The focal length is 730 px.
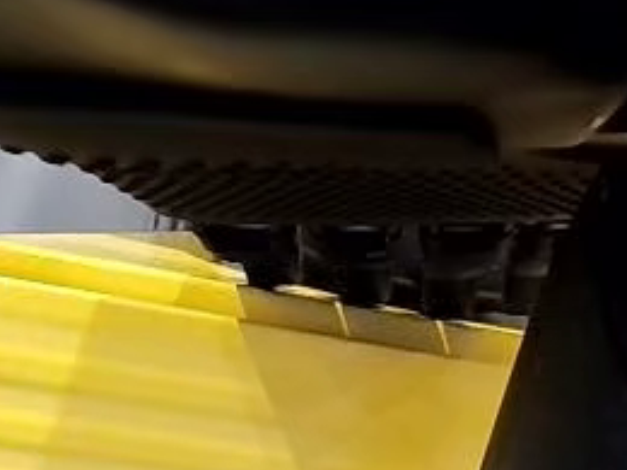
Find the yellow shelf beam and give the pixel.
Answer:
(100,410)

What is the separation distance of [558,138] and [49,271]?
0.427 ft

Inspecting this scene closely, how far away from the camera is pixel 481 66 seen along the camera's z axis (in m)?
0.058

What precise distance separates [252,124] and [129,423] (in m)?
0.111

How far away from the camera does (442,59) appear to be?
0.191ft

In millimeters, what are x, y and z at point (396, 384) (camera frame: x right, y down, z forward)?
(18, 32, 155)

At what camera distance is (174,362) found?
0.157 metres

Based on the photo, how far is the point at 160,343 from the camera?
157mm

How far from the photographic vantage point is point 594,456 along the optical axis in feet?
0.200

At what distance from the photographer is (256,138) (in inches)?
2.70

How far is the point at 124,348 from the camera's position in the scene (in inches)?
6.21

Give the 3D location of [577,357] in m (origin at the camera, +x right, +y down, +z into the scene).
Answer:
(0.024, 0.011, 0.063)

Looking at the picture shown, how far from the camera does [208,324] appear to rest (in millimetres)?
156

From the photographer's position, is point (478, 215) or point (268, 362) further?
point (268, 362)

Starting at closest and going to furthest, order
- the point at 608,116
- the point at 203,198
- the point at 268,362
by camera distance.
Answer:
the point at 608,116
the point at 203,198
the point at 268,362

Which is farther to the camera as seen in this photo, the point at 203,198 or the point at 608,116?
the point at 203,198

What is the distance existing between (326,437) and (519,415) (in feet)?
0.305

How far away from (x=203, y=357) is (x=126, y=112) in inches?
3.84
